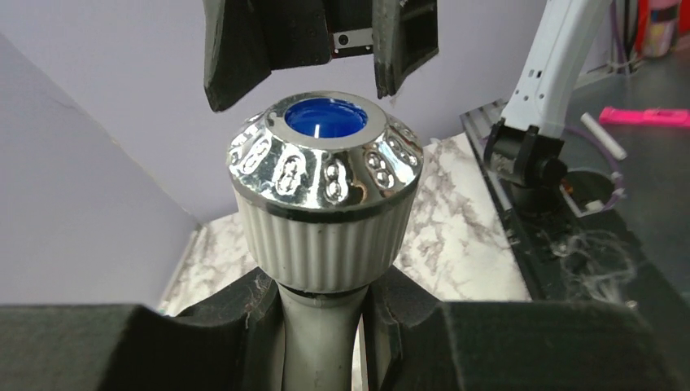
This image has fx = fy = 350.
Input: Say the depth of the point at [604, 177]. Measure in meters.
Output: The point at [604, 177] sits about 0.513 meters away.
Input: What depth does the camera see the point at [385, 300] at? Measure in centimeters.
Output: It's about 8.2 centimeters away.
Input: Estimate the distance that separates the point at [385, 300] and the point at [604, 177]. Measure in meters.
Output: Somewhere around 0.569 meters.
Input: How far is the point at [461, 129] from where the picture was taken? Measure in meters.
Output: It's 0.808 meters away.
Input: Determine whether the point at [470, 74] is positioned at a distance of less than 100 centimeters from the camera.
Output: Yes
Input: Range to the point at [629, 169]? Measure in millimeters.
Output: Approximately 503 millimeters.
